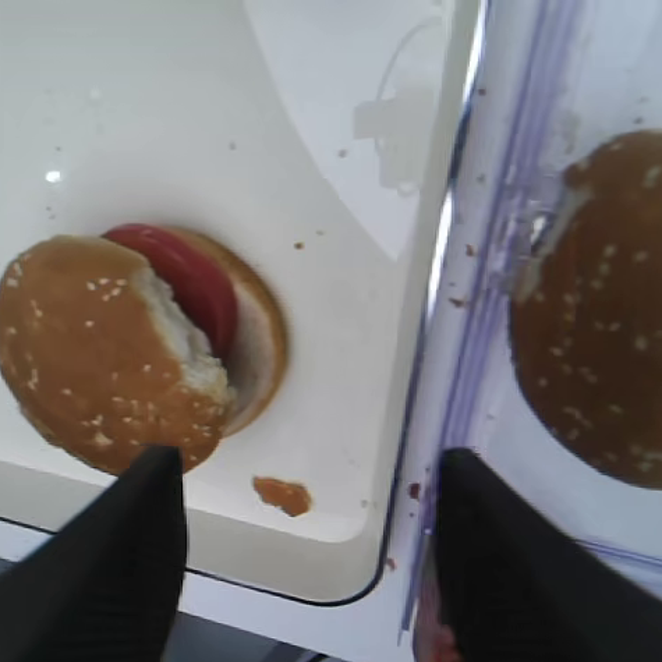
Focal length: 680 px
Does the tomato slice at column 176, row 272 lie on the left-hand or right-hand side of the gripper?
Answer: Left, judging by the image.
From where this photo was taken, how far away is the tomato slice at column 176, row 272 (cm)?
Answer: I'd say 22.3 centimetres.
